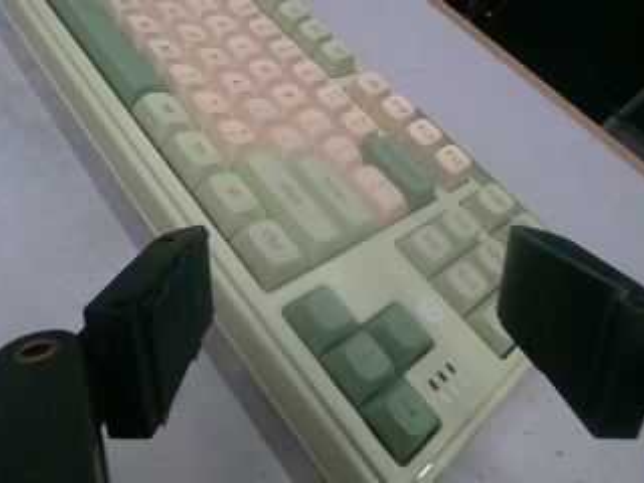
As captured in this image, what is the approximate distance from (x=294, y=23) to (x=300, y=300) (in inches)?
6.53

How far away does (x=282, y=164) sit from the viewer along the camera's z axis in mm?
175

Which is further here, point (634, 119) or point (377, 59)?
point (634, 119)

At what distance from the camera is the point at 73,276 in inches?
5.68

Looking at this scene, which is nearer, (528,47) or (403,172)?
(403,172)

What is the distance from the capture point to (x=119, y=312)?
0.063 meters

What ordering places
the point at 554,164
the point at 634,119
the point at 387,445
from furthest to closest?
the point at 634,119, the point at 554,164, the point at 387,445

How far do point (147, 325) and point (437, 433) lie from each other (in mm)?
101

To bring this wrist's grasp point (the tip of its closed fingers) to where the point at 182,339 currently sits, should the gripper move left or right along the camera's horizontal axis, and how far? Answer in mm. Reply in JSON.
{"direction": "left", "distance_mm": 34}

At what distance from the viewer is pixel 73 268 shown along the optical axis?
0.146 metres

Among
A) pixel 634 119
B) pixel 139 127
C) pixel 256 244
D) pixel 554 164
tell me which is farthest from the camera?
pixel 634 119

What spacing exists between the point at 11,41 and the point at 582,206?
0.347 meters

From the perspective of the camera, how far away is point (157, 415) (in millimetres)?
70

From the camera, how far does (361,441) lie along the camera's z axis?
0.122 meters

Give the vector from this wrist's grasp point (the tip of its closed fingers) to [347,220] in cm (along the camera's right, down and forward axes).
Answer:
(0.1, -1.4, 5.1)

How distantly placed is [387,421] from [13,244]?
0.433 ft

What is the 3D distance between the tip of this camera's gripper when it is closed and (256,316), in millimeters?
42

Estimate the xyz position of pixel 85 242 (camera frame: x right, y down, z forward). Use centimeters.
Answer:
(-8.3, 0.0, 15.3)

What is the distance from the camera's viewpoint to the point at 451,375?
0.145 meters

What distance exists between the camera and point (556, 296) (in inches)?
3.25

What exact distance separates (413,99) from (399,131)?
0.371ft

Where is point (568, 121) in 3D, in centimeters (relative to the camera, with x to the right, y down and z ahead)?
(21.9, -10.6, 38.6)

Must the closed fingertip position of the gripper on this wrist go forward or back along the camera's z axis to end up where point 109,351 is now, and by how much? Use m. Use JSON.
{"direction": "back", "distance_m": 0.048}

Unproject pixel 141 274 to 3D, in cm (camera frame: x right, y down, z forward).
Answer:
(-3.1, 0.6, 7.4)

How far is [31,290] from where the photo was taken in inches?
5.38

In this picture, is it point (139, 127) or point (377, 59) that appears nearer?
point (139, 127)

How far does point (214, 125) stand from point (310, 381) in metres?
0.104
